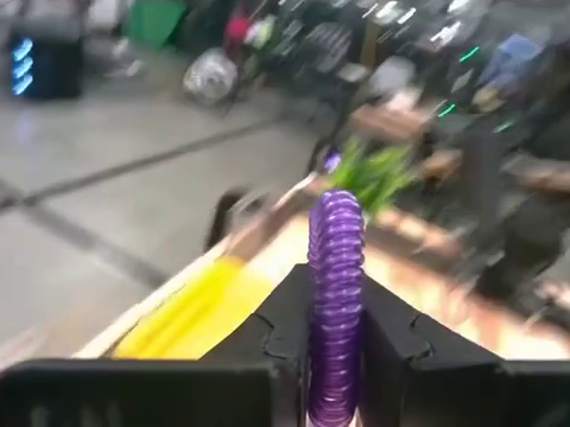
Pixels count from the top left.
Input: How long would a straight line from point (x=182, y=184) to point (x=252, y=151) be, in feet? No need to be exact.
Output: roughly 4 feet
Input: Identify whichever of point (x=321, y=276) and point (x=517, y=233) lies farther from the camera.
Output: It would be point (x=517, y=233).
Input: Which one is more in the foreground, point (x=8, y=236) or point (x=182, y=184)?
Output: Point (x=8, y=236) is closest.
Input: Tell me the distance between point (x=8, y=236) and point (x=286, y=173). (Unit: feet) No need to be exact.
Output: It's about 7 feet.
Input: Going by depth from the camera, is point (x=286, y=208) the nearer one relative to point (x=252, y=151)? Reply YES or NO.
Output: YES.
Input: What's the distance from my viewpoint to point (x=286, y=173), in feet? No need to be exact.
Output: Roughly 11 feet.
